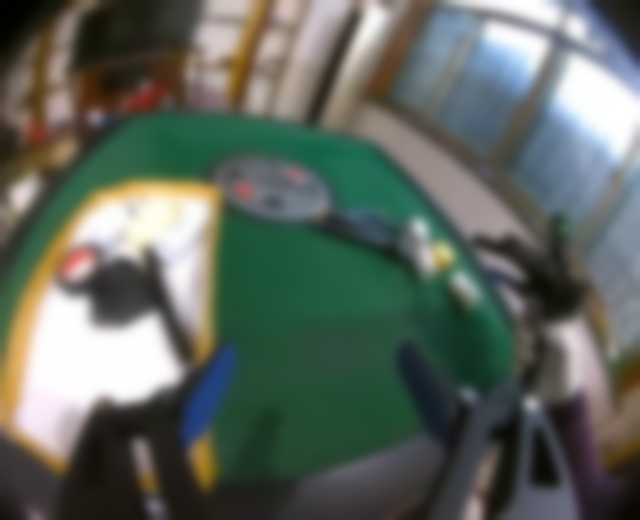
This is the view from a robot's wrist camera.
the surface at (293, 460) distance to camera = 5.9 in
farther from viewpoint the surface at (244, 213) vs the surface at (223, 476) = the surface at (244, 213)
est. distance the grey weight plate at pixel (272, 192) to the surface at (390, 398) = 12.9 in
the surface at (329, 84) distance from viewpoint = 59.8 in
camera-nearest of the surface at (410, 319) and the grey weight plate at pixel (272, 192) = the surface at (410, 319)
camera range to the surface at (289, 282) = 10.5 in
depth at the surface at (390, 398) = 8.4 in
